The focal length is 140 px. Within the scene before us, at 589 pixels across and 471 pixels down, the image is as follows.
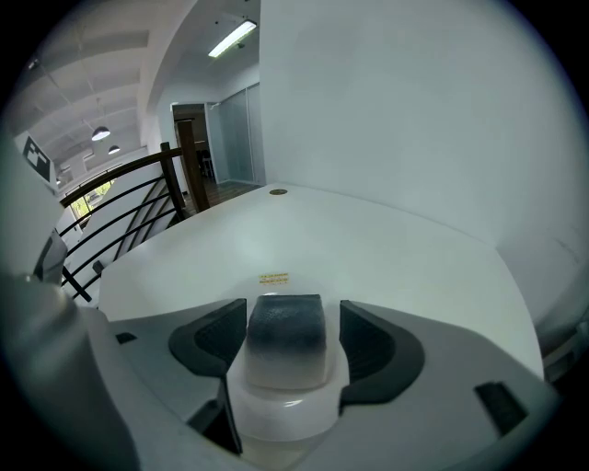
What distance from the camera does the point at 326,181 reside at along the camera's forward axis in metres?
0.459

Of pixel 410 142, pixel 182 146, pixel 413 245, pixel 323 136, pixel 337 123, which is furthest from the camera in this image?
pixel 182 146

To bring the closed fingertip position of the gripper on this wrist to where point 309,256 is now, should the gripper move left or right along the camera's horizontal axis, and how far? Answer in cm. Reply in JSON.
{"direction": "right", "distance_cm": 3.0}

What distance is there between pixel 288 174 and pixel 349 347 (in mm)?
560

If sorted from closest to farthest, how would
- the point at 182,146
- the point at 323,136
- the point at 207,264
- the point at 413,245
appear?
the point at 207,264, the point at 413,245, the point at 323,136, the point at 182,146

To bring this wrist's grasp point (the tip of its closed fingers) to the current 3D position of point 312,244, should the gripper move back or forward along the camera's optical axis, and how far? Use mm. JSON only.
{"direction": "forward", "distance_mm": 124}

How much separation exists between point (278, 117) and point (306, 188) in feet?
0.958

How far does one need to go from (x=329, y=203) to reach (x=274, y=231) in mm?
186

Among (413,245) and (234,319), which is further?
(413,245)

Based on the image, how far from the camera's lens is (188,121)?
101.7cm

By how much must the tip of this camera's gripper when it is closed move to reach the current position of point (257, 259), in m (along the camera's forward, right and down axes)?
(0.095, -0.048, -0.013)

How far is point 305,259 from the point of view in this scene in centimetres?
20.1

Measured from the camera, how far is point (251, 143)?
11.085 feet

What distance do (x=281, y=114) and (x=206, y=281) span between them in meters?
0.563

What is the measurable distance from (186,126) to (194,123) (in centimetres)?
356.3

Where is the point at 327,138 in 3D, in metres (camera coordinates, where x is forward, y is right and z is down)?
(0.379, 0.103, -0.297)

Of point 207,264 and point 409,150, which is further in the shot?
point 409,150

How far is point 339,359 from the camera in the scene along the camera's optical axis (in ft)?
0.327

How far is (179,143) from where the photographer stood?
1088 mm

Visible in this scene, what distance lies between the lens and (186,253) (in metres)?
0.210

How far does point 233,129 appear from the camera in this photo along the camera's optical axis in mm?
3440

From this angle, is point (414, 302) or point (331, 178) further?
point (331, 178)

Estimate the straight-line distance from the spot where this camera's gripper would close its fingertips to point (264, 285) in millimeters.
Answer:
62

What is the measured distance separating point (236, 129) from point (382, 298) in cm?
485.8

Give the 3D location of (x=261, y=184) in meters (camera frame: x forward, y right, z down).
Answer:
(3.999, -0.976, -1.477)

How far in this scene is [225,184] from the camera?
4299mm

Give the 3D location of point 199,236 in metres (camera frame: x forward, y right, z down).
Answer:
(0.252, -0.194, 0.007)
